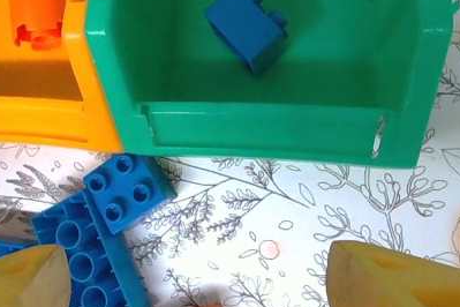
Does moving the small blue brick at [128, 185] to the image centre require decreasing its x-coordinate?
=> No.
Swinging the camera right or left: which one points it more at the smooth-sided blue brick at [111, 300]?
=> Left.
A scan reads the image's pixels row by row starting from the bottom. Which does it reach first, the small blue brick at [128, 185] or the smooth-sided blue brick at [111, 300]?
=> The smooth-sided blue brick.
